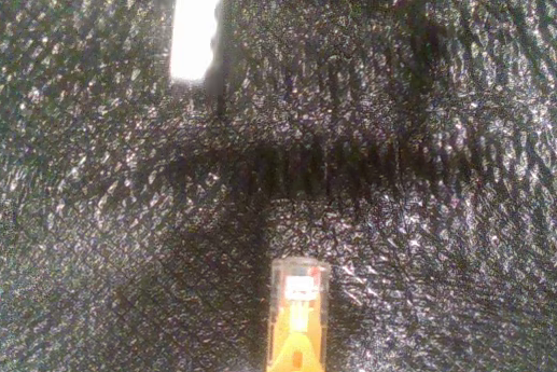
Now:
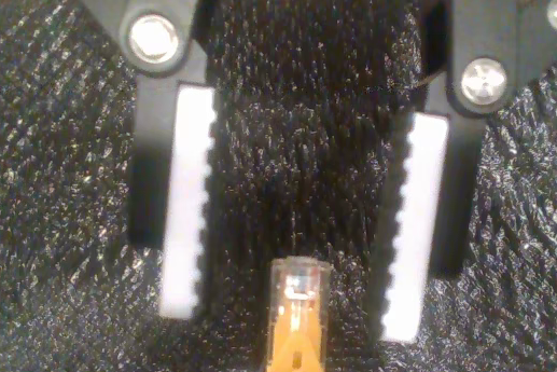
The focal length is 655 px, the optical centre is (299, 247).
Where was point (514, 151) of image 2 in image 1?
[552, 85]
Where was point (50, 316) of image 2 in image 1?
[77, 240]
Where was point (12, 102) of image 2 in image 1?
[37, 19]
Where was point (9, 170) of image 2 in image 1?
[34, 90]
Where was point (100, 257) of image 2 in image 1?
[128, 182]
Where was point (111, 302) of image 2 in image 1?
[139, 228]
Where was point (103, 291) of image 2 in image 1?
[132, 217]
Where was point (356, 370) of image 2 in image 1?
[384, 303]
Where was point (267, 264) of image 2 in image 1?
[298, 194]
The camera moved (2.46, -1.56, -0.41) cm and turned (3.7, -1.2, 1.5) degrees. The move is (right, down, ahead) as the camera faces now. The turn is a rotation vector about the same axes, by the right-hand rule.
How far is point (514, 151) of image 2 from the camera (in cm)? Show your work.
Same point in image 1: (552, 85)
Lens distortion: small
With the camera's turn undone = (552, 85) rotated by (-3.7, 1.2, -1.5) degrees = (560, 121)
Parallax in x = 560 − 514 = 46 px
Pixels from centre = 560 − 299 = 261 px
Depth = (focal length × move right − pixels from centre × move ahead) ÷ parallax = (655 × 2.46 − 261 × (-0.41)) ÷ 46 = (1611.3 − (-107.01)) ÷ 46 = 1718.31 ÷ 46 = 37.4 cm
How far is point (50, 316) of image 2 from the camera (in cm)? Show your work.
Same point in image 1: (77, 240)
Lens distortion: small
With the camera's turn undone = (77, 240) rotated by (-3.7, 1.2, -1.5) degrees = (92, 288)
Parallax in x = 92 − 50 = 42 px
Pixels from centre = 92 − 299 = -207 px
Depth = (focal length × move right − pixels from centre × move ahead) ÷ parallax = (655 × 2.46 − (-207) × (-0.41)) ÷ 42 = (1611.3 − 84.87) ÷ 42 = 1526.43 ÷ 42 = 36.3 cm
